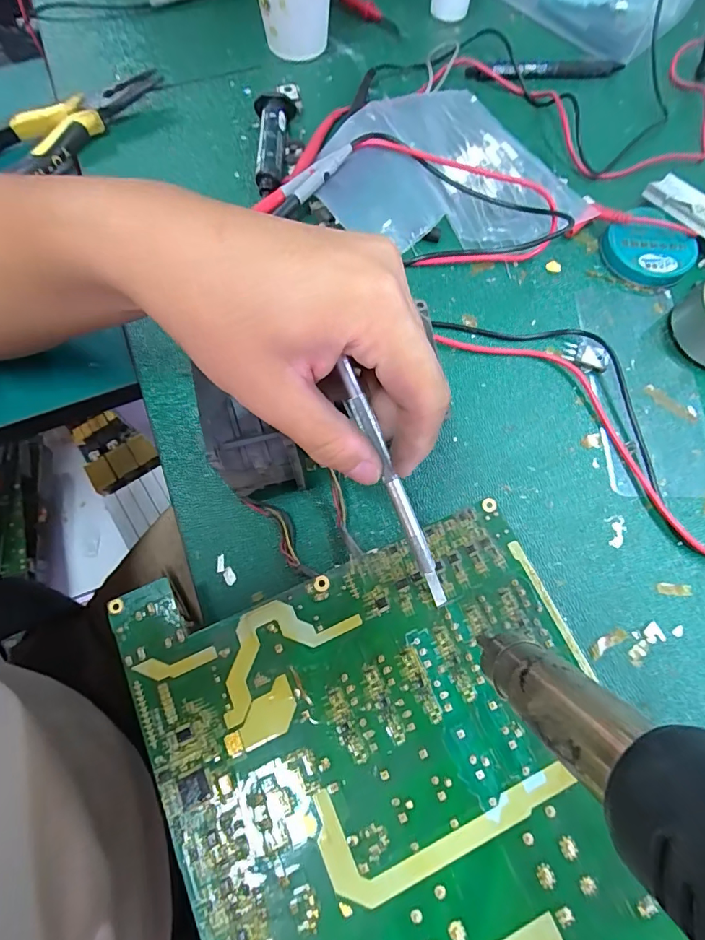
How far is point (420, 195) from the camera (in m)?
0.321
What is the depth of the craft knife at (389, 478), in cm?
19.9
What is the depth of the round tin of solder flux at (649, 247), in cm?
32.6
